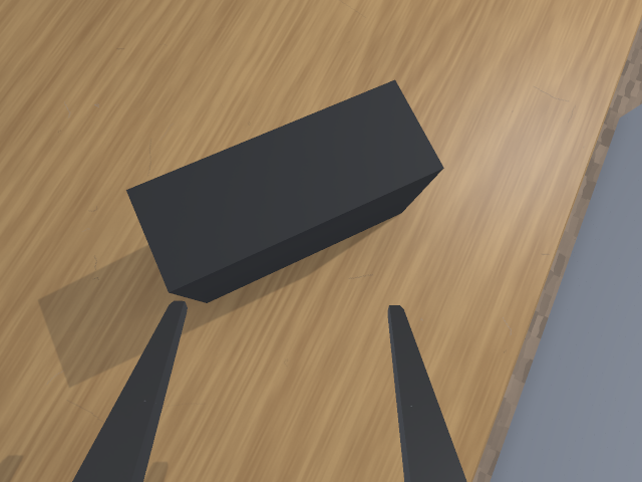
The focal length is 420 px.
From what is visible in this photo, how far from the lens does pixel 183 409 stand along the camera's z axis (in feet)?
0.734

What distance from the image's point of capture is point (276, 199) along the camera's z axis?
174mm

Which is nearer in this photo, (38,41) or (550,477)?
(38,41)

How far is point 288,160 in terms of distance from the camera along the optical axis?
178mm

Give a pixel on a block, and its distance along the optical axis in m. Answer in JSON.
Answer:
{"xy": [285, 194], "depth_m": 0.174}

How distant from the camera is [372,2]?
0.925 feet

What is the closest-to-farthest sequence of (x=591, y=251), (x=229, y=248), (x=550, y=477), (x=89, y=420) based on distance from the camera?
(x=229, y=248) → (x=89, y=420) → (x=550, y=477) → (x=591, y=251)

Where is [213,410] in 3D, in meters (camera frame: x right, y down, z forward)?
(-0.058, 0.090, 0.225)

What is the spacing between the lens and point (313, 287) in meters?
0.241

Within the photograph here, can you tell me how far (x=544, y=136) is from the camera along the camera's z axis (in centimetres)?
27.0

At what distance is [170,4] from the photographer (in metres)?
0.272

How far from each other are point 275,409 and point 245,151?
5.43 inches

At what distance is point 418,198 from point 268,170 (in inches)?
4.50

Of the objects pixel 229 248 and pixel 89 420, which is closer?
pixel 229 248

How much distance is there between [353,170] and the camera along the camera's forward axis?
178mm

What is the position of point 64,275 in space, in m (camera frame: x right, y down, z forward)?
(-0.143, 0.019, 0.234)

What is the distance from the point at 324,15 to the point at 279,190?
16.5cm

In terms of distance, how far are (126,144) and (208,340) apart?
0.127 m
